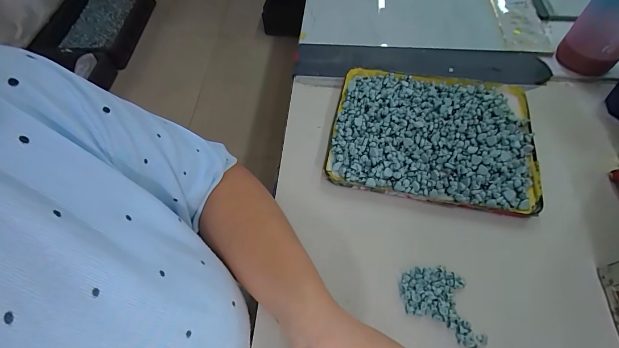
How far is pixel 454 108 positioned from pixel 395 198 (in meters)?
0.157

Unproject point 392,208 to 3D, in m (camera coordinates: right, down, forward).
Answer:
(0.096, 0.040, 0.378)

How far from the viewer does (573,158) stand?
39.8cm

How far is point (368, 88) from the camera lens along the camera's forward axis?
44.9 cm

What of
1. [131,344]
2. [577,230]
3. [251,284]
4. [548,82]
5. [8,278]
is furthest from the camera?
[548,82]

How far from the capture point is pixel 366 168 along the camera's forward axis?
0.394 metres

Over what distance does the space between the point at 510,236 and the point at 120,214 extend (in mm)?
372

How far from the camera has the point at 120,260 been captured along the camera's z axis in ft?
0.658

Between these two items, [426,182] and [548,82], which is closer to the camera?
[426,182]

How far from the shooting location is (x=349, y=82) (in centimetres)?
47.4

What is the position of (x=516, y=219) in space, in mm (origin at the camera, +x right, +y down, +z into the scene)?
(230, 50, 363)

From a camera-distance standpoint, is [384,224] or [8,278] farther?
[384,224]

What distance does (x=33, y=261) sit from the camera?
0.163 m

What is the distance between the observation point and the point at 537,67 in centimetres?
52.0

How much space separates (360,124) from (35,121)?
0.332 metres

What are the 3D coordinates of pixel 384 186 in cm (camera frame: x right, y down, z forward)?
(8.8, 1.5, 38.2)

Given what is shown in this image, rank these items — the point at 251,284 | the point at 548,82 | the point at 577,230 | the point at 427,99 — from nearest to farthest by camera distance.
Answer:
the point at 251,284 → the point at 577,230 → the point at 427,99 → the point at 548,82

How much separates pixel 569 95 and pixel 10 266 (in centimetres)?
63.3

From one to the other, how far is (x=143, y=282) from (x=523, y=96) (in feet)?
1.657

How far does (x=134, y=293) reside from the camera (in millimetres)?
203

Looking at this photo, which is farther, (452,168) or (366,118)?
(366,118)

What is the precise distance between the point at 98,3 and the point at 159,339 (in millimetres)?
2666

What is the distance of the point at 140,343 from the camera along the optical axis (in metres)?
0.199
